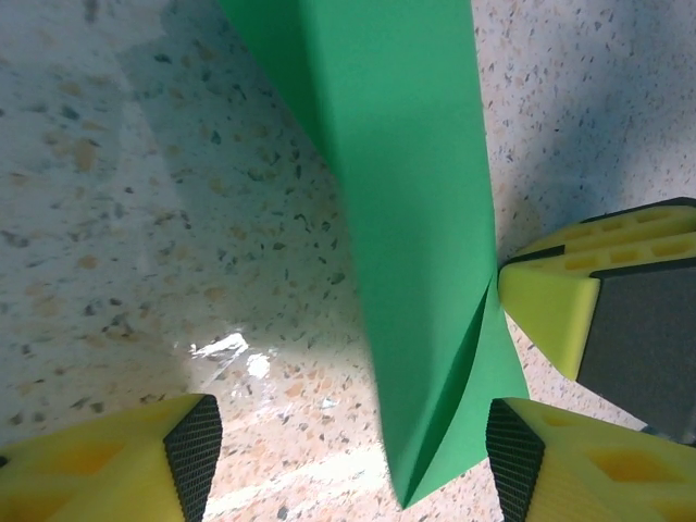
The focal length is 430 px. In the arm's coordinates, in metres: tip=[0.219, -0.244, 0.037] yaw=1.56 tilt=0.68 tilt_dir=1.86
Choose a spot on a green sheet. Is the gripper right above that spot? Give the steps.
Green sheet: pixel (387, 70)
Going straight down, the gripper lands at: (292, 364)
Gap right in the picture ≈ 0.026 m
Gap up in the picture ≈ 0.075 m
Picture right, in the arm's axes = (cos(yaw), sin(yaw)) = (cos(1.56), sin(1.56)) = (0.011, 1.000)
Picture up, in the arm's axes = (-sin(yaw), cos(yaw)) = (-1.000, 0.011)
Move = gap right × picture right + gap up × picture up = 0.026 × (0.011, 1.000) + 0.075 × (-1.000, 0.011) = (-0.075, 0.027) m
New position = tip + move = (0.219, -0.244) + (-0.075, 0.027) = (0.144, -0.217) m
Length of the move = √((-0.075)² + 0.027²) = 0.080 m
Lined up (within 0.02 m)? 0.080 ≥ 0.02, so no
